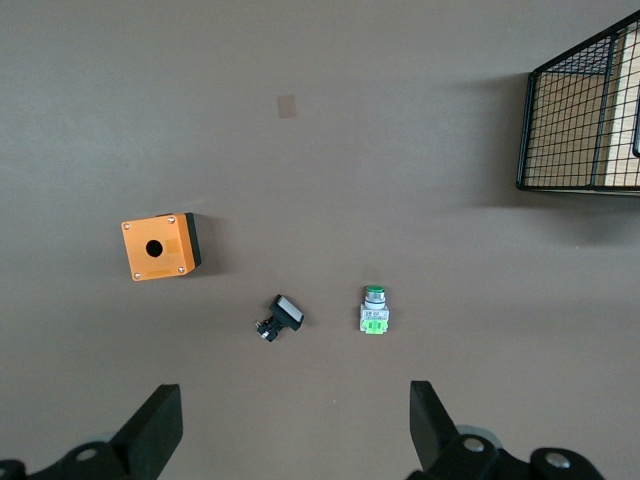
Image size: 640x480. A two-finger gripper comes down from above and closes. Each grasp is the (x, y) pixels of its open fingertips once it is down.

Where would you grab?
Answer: [[269, 294], [305, 326]]

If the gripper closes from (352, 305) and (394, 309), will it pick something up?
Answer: Yes

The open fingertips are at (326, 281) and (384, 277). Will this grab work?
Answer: No

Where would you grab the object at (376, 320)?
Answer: [[353, 306], [393, 308]]

